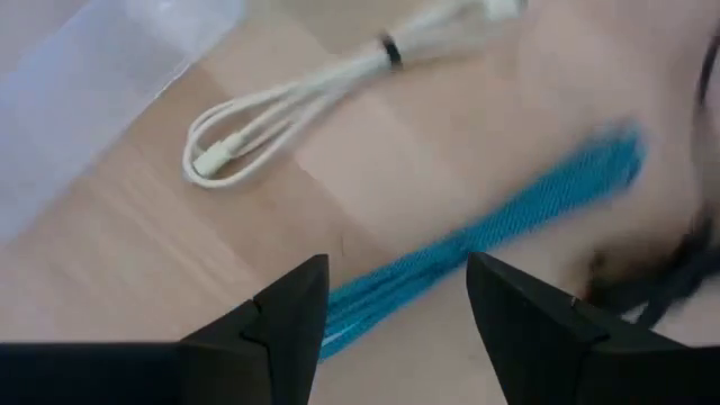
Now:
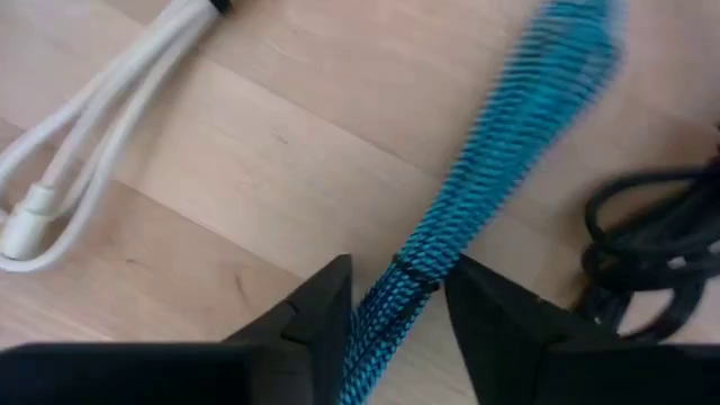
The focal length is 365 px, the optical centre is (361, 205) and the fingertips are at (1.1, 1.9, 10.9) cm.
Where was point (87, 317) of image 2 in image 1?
[225, 232]
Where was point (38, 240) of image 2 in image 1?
[218, 169]
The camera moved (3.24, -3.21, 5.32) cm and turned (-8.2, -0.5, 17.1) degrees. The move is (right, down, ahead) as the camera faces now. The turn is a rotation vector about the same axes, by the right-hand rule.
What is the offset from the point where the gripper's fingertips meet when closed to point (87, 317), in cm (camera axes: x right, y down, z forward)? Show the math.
In image 1: (225, 232)
Lens distortion: small
Without the rotation = (225, 232) rotated by (8.2, 0.5, -17.1) degrees = (236, 218)
Disparity in x = 236 - 87 = 149 px
Pixels from centre = 236 - 361 = -125 px
Depth = (focal length × move right - pixels from centre × move ahead) / disparity = (365 × 3.24 - (-125) × 5.32) / 149 = (1182.6 - (-665)) / 149 = 1847.6 / 149 = 12.4 cm
Right of the camera ≈ -9.5 cm
Down from the camera ≈ 3.8 cm
Offset = (right, down, depth) - fingertips = (-9.5, 3.8, 12.4) - (1.1, 1.9, 10.9) = (-10.6, 1.9, 1.5) cm
Would the fingertips close on that exact spot? no
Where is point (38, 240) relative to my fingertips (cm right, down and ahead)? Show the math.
In image 1: (218, 169)
Lens distortion: small
Without the rotation = (218, 169) rotated by (8.2, 0.5, -17.1) degrees = (207, 160)
Disparity in x = 207 - 38 = 169 px
Pixels from centre = 207 - 361 = -154 px
Depth = (focal length × move right - pixels from centre × move ahead) / disparity = (365 × 3.24 - (-154) × 5.32) / 169 = (1182.6 - (-819.28)) / 169 = 2001.88 / 169 = 11.8 cm
Right of the camera ≈ -10.6 cm
Down from the camera ≈ 1.1 cm
Offset = (right, down, depth) - fingertips = (-10.6, 1.1, 11.8) - (1.1, 1.9, 10.9) = (-11.7, -0.8, 0.9) cm
Would the fingertips close on that exact spot? no
